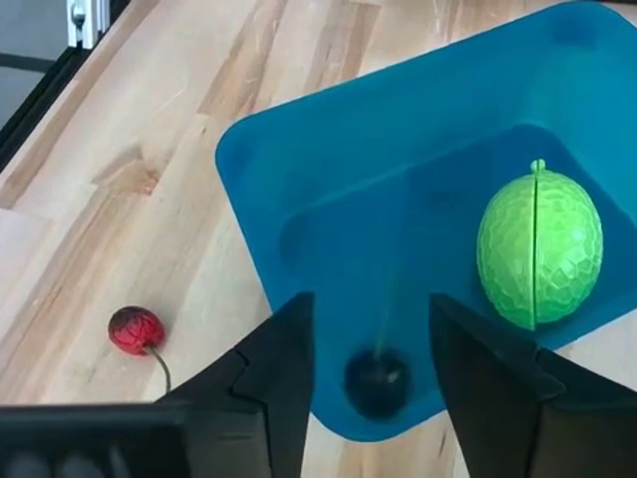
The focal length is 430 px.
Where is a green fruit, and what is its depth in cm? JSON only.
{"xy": [540, 255], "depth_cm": 16.2}
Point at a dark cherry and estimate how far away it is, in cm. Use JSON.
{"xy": [378, 379], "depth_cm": 18.3}
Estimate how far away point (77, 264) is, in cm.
21.7
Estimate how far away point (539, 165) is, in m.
0.188
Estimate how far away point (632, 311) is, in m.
0.190
